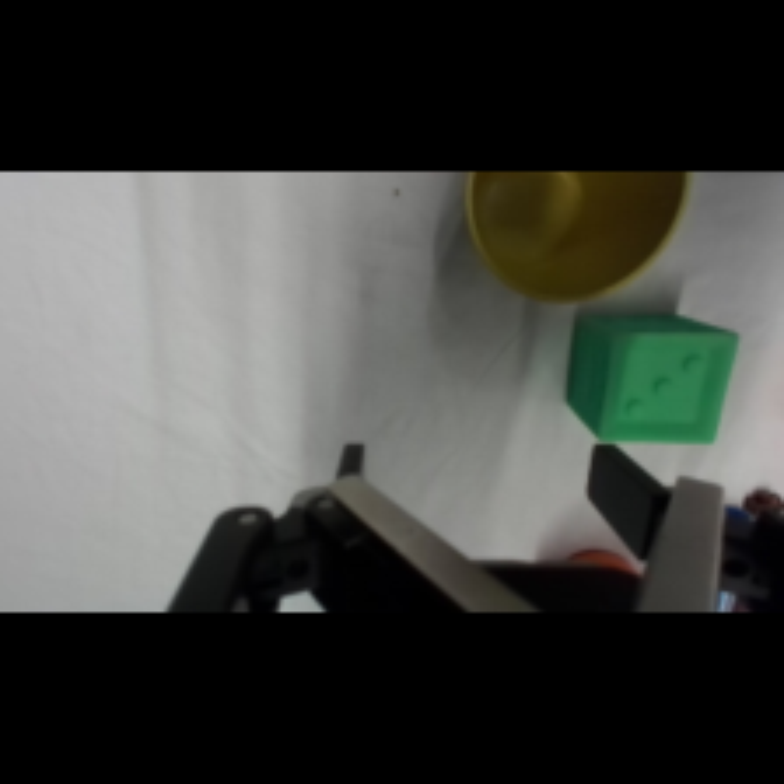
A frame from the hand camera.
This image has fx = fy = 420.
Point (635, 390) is 2.0 inches above the table.
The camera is 10.0 inches above the table.
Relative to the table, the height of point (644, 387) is 2.0 inches.
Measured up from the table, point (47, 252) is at 0.0 inches.
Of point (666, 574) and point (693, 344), point (693, 344) is lower.
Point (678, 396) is 2.0 inches above the table.
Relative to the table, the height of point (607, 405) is 2.0 inches.
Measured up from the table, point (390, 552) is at 7.1 inches.
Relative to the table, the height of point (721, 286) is 0.0 inches.
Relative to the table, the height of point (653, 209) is 2.6 inches.
